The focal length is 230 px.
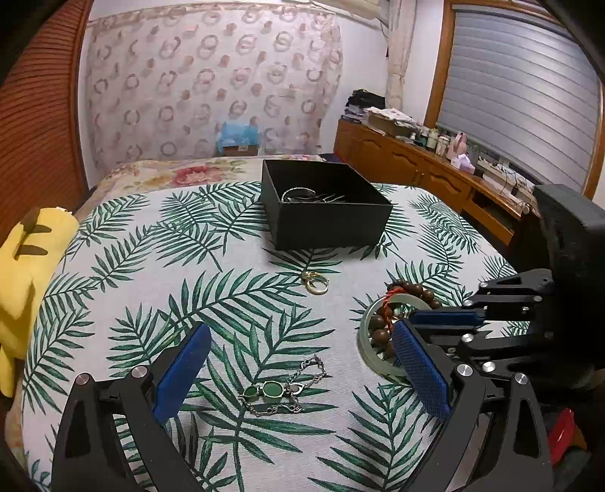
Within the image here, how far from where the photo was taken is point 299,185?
32.4 cm

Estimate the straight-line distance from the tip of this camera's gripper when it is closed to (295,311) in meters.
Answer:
0.06

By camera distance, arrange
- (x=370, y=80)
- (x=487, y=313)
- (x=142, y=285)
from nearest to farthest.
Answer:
(x=487, y=313) < (x=142, y=285) < (x=370, y=80)

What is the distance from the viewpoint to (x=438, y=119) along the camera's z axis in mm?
1503

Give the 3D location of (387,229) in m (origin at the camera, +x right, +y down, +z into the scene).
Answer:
(0.120, -0.039, 0.309)

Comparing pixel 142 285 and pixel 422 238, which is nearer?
pixel 142 285

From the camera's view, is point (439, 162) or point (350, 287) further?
point (439, 162)

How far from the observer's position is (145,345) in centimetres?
13.7

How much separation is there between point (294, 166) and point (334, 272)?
0.17m

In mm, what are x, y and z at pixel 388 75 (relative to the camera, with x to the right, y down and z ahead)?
(835, -1767, 1628)

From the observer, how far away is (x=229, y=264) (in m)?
0.22

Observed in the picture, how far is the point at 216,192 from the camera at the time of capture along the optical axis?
321mm

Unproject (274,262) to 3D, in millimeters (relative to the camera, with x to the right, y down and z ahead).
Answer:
(-27, 5, 227)

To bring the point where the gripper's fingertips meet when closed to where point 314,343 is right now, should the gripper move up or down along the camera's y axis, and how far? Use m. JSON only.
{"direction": "down", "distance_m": 0.030}

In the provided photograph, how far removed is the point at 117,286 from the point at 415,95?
2.38 metres

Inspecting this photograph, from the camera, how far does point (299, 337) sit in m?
0.17

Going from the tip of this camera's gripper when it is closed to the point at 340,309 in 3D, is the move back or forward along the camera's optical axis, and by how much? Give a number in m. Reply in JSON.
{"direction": "forward", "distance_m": 0.065}

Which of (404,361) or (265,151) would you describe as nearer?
(404,361)

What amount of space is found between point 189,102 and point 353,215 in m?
1.99

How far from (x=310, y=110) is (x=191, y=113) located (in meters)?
1.07

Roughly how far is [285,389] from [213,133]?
211.0 centimetres

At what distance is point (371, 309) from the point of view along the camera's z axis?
0.18m

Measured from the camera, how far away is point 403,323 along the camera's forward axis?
10.2cm

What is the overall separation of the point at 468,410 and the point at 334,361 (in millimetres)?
119

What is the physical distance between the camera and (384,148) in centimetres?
160.5

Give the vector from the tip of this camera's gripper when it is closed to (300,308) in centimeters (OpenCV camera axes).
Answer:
(-0.1, 0.7, 6.0)

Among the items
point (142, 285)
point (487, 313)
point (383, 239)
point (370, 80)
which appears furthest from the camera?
point (370, 80)
